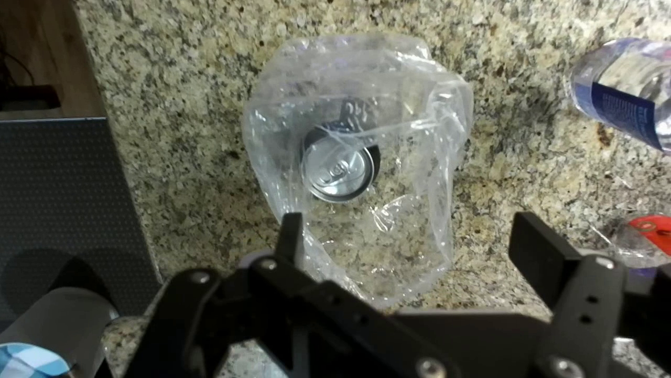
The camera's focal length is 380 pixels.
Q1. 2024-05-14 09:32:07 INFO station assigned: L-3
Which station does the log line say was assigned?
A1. L-3

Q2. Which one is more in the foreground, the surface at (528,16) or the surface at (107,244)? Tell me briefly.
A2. The surface at (528,16) is nearer.

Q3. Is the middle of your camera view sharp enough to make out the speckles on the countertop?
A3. Yes, fairly sharp

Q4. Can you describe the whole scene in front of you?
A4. I'm looking down at a speckled granite-like countertop, with black gripper fingers at the bottom of the view. A clear plastic bag lies on the counter with a can in it or under it, and a clear bottle with a blue label is off to the right. At the lower left there is a dark textured surface and a grey bin-like container.

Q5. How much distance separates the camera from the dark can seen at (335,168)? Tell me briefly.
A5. Somewhere near 0.272 m.

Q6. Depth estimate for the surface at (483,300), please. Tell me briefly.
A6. I'd say 0.411 m.

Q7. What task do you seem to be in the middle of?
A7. Possibly bagging or unbagging a can

